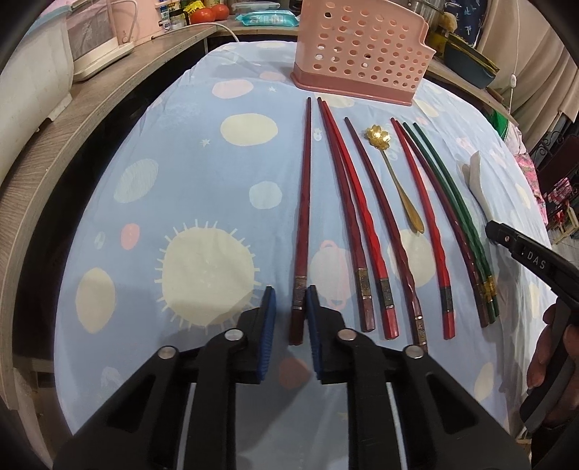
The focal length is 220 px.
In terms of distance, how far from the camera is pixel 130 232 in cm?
13.1

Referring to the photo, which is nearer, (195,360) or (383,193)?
(195,360)

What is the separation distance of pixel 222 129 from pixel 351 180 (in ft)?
0.41

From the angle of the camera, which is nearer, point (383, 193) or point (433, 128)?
point (383, 193)

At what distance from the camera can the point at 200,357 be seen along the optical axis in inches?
2.46

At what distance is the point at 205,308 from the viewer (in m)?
0.12

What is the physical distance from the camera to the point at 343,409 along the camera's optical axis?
97 millimetres

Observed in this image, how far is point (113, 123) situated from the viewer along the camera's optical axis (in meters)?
0.18

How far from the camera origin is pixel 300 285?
129 millimetres

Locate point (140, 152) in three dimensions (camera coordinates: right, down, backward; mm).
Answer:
(-141, -78, -166)

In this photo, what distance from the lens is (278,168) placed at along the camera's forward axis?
6.59 inches

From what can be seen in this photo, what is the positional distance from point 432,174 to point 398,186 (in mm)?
56

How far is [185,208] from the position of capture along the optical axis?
14.4 cm

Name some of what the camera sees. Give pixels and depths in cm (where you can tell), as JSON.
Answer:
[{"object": "wooden counter", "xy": [72, 119]}, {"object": "blue tablecloth", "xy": [180, 180], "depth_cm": 15.4}, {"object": "pink perforated holder", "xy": [362, 50], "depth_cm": 18.0}, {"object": "gold flower spoon", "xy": [392, 173], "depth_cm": 18.0}]

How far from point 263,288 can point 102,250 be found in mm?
126

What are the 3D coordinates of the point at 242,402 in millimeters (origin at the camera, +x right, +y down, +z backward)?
(-26, 93, -95)

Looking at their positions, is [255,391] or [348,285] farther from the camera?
[348,285]

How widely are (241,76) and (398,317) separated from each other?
0.31 meters
